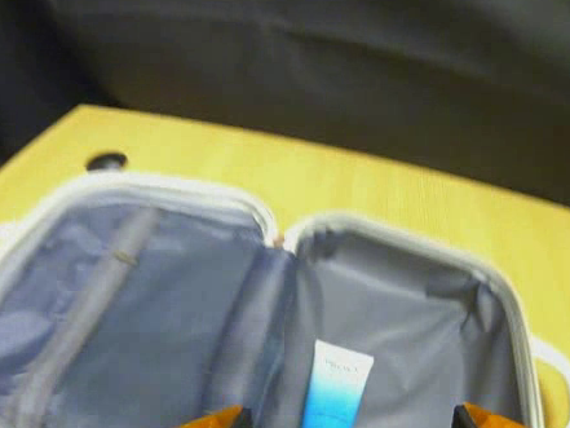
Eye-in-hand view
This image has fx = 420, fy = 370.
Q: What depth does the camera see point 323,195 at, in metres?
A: 0.46
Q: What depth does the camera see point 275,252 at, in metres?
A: 0.30
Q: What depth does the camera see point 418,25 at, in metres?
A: 0.40
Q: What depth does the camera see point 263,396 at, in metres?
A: 0.22
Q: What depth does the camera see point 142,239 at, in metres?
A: 0.31
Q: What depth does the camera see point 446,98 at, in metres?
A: 0.46
